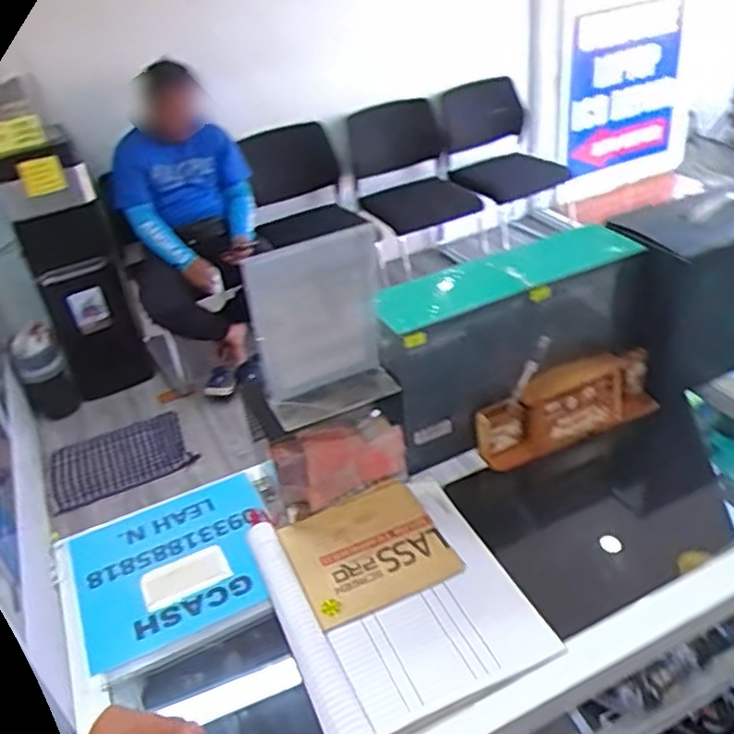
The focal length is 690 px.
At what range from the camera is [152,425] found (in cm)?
271.3

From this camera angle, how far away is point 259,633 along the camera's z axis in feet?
2.115

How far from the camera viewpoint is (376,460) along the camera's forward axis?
0.752m

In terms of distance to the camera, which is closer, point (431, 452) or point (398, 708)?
point (398, 708)

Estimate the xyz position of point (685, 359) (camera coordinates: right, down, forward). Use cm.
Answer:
(39.5, -1.0, 85.4)

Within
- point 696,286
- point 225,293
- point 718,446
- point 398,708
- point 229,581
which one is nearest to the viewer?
point 398,708

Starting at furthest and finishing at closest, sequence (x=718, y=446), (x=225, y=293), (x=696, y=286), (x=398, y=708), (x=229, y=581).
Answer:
(x=225, y=293) → (x=718, y=446) → (x=696, y=286) → (x=229, y=581) → (x=398, y=708)

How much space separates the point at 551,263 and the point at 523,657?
407 mm

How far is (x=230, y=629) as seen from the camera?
660 mm

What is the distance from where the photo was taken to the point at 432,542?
2.312ft

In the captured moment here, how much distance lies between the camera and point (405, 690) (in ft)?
1.888

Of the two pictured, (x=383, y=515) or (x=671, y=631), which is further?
(x=383, y=515)

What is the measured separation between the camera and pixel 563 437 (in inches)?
31.26

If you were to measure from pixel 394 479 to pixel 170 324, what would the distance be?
7.466 ft

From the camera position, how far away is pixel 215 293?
2.758 meters

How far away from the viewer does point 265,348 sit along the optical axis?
683mm

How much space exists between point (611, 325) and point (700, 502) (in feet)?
1.155

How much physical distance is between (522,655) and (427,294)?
351 millimetres

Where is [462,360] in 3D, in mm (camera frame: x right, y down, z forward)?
(105, -7, 755)

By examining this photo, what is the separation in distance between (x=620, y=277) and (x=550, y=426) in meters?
0.186

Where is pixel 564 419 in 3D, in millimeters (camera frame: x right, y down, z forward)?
(227, 60, 792)

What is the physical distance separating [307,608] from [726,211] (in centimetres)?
65.3
